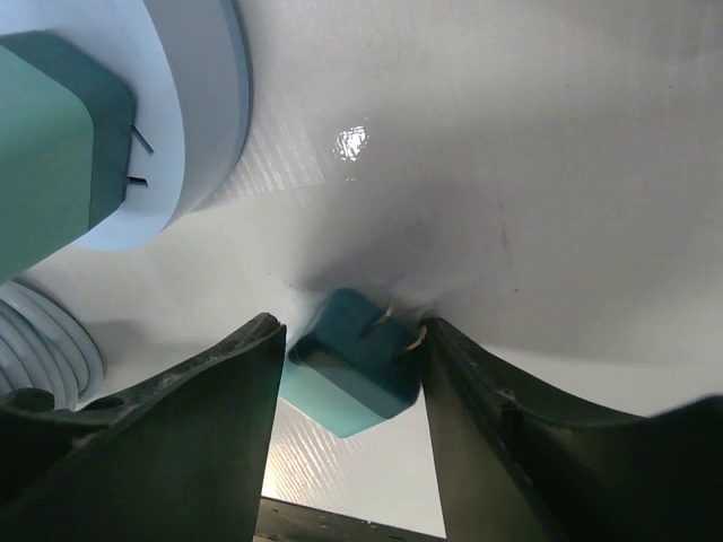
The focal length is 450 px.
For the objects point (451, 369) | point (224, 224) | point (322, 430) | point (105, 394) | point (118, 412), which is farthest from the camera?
point (105, 394)

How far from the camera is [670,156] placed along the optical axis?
0.094 metres

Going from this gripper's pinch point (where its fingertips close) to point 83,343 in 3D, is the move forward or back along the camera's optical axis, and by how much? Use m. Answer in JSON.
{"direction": "forward", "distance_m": 0.084}

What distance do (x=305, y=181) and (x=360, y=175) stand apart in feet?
0.058

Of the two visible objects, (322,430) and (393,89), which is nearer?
(393,89)

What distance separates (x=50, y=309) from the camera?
0.725ft

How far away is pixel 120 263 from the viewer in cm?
18.6

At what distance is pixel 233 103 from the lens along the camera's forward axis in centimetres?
10.9

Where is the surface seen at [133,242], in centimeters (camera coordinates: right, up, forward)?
(-6.5, 0.7, 12.7)

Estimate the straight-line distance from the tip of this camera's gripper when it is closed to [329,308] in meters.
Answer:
0.013

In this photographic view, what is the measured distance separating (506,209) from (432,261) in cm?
2.7

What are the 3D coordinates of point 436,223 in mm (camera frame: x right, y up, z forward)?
(22, 12, 123)

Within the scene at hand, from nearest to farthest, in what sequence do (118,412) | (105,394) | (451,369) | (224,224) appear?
(118,412) → (451,369) → (224,224) → (105,394)

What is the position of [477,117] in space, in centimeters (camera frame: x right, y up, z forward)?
(2.8, 3.5, 10.3)

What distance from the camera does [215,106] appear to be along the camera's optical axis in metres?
0.103

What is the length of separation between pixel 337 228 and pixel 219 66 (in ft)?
0.182

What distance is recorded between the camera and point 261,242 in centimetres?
15.0

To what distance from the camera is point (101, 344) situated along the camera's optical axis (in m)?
0.237

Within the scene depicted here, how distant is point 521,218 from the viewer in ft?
0.374

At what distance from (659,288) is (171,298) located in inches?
6.87

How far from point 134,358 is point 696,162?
246 mm

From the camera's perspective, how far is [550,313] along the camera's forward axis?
5.08 inches

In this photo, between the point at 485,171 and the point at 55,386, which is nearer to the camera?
the point at 485,171

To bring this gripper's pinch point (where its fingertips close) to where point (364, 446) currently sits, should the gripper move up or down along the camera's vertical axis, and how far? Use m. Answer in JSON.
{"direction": "down", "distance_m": 0.066}

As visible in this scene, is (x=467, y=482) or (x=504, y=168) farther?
(x=504, y=168)

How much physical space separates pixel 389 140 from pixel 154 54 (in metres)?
0.056

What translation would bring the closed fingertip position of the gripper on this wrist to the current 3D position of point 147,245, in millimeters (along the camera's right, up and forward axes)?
(-80, 27, 23)
